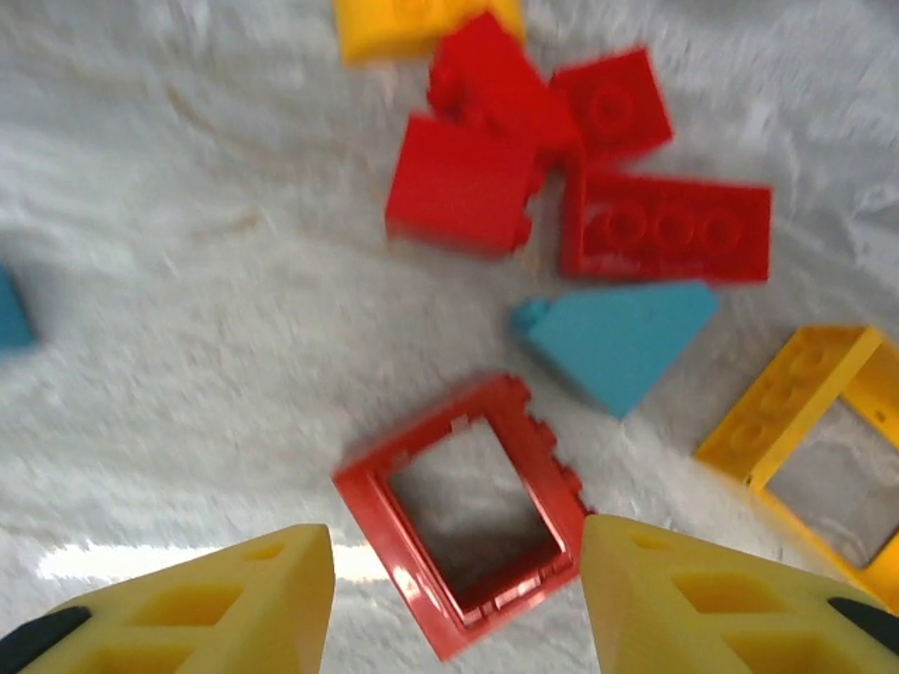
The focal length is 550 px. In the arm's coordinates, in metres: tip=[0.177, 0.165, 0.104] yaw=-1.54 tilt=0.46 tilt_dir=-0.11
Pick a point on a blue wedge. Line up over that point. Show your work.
Blue wedge: at (625, 339)
Spot straight below the gripper: (436, 446)
Offset right in the picture ≈ 0.055 m
Offset up in the picture ≈ 0.035 m
Picture right, in the arm's axes = (cos(yaw), sin(yaw)) = (cos(-1.54), sin(-1.54)) = (0.031, -1.000)
Picture up, in the arm's axes = (-sin(yaw), cos(yaw)) = (1.000, 0.031)
Move = offset right · picture right + offset up · picture up = 0.055 · (0.031, -1.000) + 0.035 · (1.000, 0.031) = (0.037, -0.054) m
Goal = tip + move = (0.177, 0.165) + (0.037, -0.054) = (0.214, 0.111) m
Distance to move = √(0.037² + (-0.054)²) = 0.065 m
Already lined up (within 0.02 m)? 0.065 ≥ 0.02, so no
